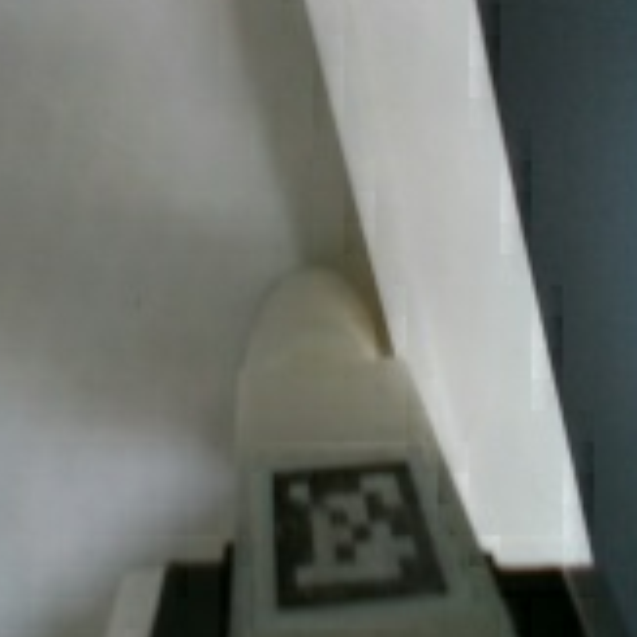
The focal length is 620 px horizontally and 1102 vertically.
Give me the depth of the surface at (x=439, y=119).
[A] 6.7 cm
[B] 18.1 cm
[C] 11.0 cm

[C]

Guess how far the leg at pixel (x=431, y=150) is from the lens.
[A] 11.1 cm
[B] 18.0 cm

[A]

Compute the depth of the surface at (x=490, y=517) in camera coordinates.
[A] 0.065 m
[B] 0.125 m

[B]

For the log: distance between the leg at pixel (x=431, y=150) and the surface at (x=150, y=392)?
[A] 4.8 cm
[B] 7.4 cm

[B]

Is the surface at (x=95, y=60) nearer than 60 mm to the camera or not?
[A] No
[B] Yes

[A]

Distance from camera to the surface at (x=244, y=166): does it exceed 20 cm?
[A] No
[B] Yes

[A]

